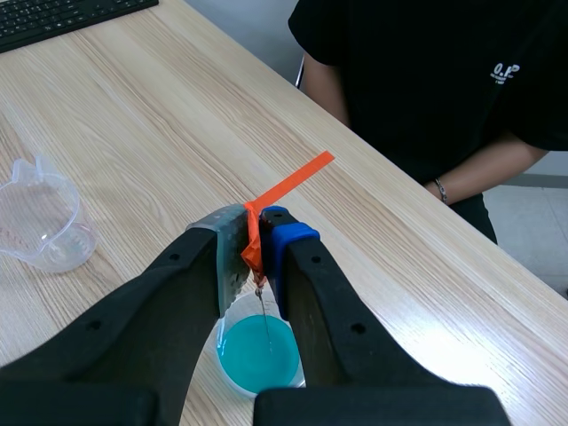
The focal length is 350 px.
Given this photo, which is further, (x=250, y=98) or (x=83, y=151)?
(x=250, y=98)

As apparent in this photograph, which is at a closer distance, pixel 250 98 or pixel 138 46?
pixel 250 98

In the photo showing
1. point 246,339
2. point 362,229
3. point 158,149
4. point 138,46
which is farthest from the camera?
point 138,46

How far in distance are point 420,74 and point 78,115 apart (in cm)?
53.7

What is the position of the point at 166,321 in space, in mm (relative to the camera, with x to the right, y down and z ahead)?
(-28, 25, 78)

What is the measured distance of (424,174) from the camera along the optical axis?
65.8 cm

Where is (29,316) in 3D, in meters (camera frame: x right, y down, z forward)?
(-0.285, 0.116, 0.375)

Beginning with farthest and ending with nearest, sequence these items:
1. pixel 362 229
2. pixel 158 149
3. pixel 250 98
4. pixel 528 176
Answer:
pixel 528 176
pixel 250 98
pixel 158 149
pixel 362 229

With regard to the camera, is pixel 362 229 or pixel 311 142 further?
pixel 311 142

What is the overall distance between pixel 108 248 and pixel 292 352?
0.841ft

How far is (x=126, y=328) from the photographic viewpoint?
6.4cm

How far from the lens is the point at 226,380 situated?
36.2cm

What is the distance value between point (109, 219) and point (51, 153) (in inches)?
5.81

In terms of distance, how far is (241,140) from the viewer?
1.752 feet

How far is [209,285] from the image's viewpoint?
9.9 centimetres

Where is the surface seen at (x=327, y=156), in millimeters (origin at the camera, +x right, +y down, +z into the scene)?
(59, -83, 532)

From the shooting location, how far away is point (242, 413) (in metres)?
0.348

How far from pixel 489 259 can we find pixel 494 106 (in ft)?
0.823

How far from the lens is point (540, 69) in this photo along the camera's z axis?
0.491m

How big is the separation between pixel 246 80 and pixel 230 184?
223mm

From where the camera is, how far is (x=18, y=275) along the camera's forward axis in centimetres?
39.7

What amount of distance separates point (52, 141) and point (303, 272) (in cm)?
55.4

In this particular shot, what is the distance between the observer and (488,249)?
0.472 meters
